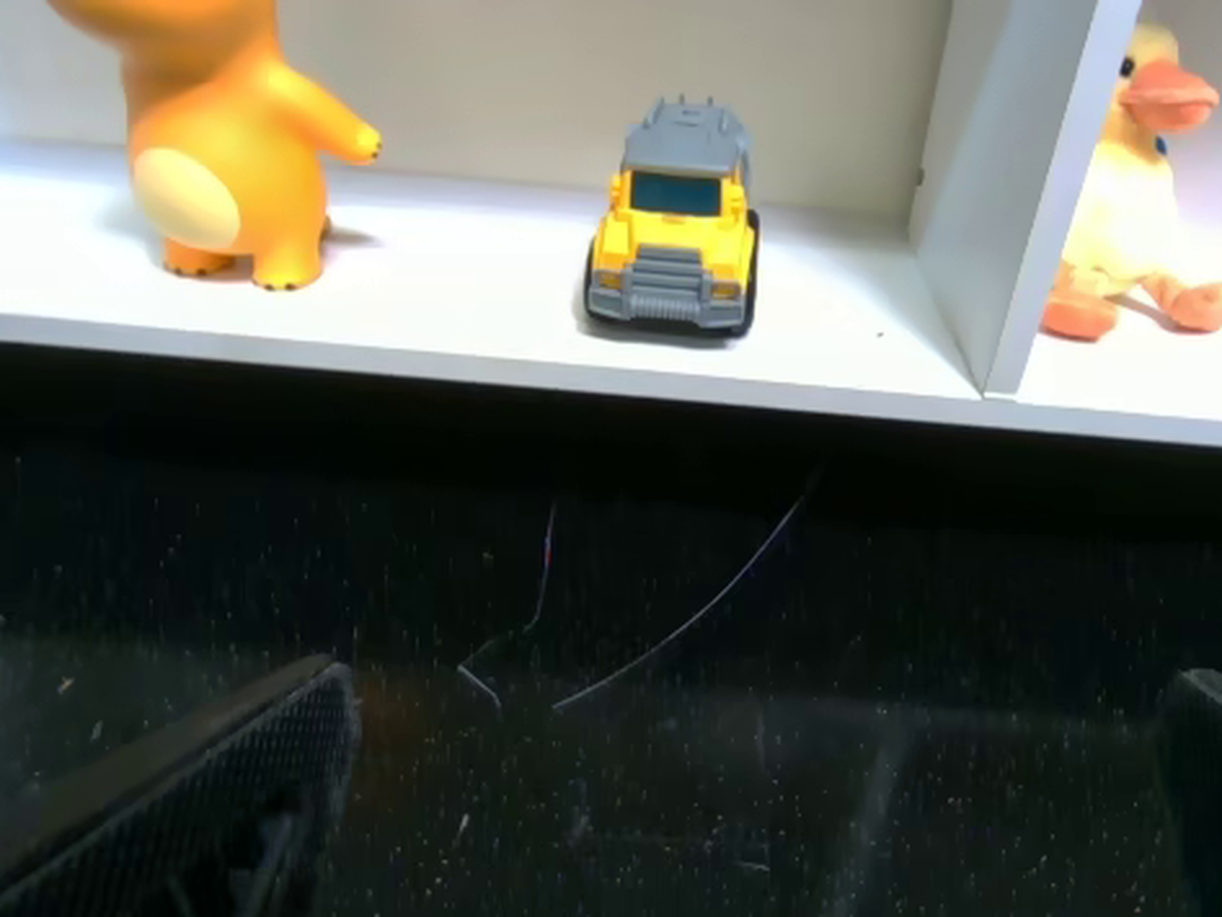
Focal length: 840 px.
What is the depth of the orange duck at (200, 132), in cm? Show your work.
Actual size: about 6.8 cm
Edge pixels: (130, 163), (312, 83)
Apparent size = sqrt((312 - 130)^2 + (163 - 83)^2) = 199 px
Depth = focal length * actual size / apparent size = 840 * 6.8 / 199 = 28.7 cm
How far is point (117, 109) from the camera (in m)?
0.444
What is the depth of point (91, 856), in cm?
6.2
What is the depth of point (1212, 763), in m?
0.087
